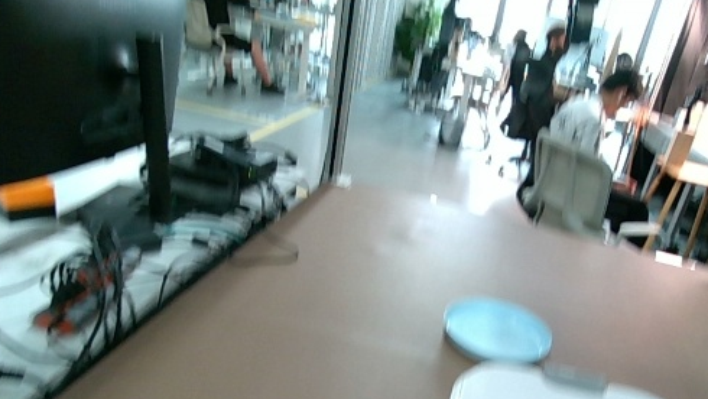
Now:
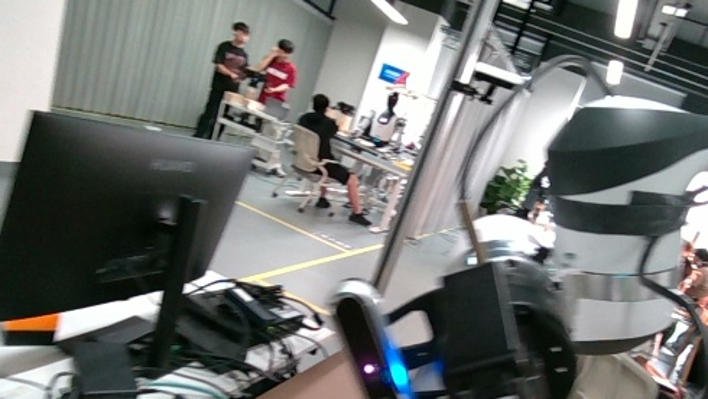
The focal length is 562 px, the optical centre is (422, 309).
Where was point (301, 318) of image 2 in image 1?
[274, 162]
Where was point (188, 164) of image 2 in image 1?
[130, 2]
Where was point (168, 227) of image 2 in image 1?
[130, 75]
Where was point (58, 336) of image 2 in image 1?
[58, 209]
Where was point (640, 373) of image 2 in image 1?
[595, 161]
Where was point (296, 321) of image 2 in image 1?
[270, 166]
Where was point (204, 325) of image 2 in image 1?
[189, 178]
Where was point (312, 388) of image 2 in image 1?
[310, 214]
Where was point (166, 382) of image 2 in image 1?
[179, 227]
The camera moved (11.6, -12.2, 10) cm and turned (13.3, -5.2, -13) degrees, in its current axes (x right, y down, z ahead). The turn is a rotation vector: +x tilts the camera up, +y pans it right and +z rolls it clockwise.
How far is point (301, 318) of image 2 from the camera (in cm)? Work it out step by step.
In image 1: (274, 162)
Lens distortion: small
Corrected for the turn = (274, 162) rotated by (-13.3, 5.2, 13) degrees = (352, 274)
Parallax in x = 352 - 301 = 51 px
Pixels from centre = 352 - 422 = -70 px
Depth = (focal length * move right - pixels from centre * move ahead) / parallax = (562 * 11.6 - (-70) * 10) / 51 = (6519.2 - (-700)) / 51 = 7219.2 / 51 = 141.6 cm
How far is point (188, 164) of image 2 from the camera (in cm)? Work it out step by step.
In image 1: (130, 2)
Lens distortion: small
Corrected for the turn = (130, 2) rotated by (-13.3, 5.2, 13) degrees = (268, 118)
Parallax in x = 268 - 188 = 80 px
Pixels from centre = 268 - 422 = -154 px
Depth = (focal length * move right - pixels from centre * move ahead) / parallax = (562 * 11.6 - (-154) * 10) / 80 = (6519.2 - (-1540)) / 80 = 8059.2 / 80 = 100.7 cm
